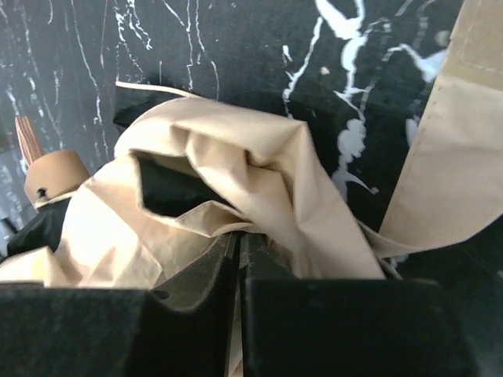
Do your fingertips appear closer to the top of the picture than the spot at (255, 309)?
yes
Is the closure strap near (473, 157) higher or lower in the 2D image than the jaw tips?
higher
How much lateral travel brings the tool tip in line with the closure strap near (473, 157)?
63 millimeters right
